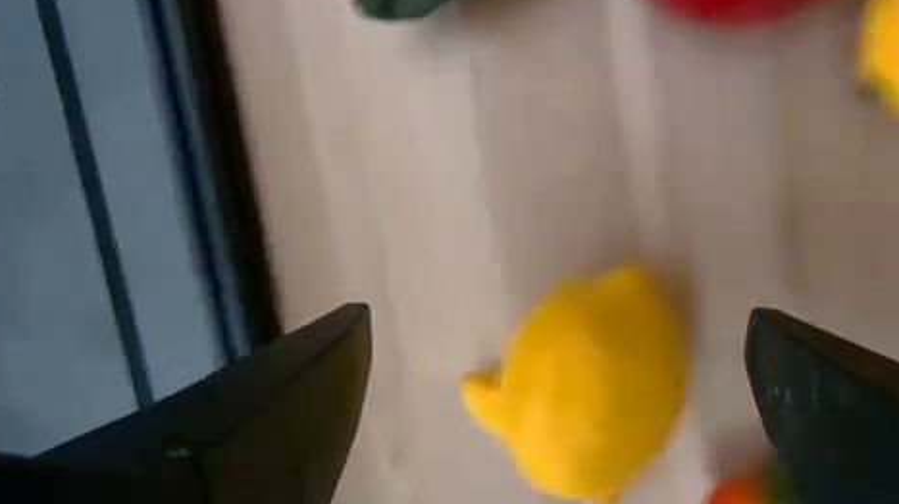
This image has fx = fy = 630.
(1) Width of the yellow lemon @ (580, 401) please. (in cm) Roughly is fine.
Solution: 6
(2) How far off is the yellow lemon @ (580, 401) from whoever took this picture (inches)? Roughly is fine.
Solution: 6
